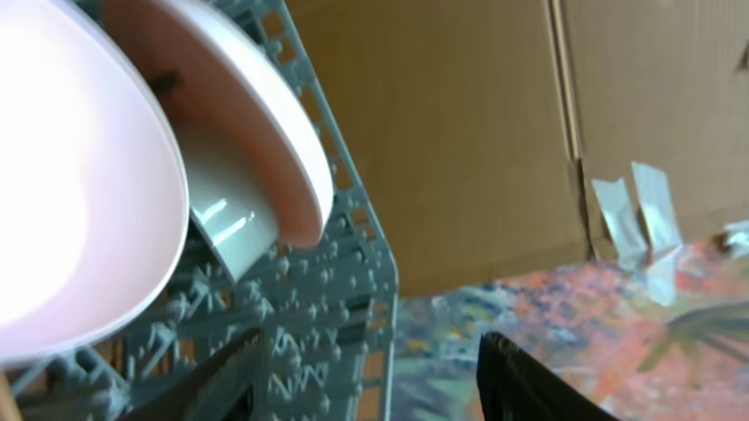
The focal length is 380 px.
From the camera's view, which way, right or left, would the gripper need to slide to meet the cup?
left

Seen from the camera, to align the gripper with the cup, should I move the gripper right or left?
left

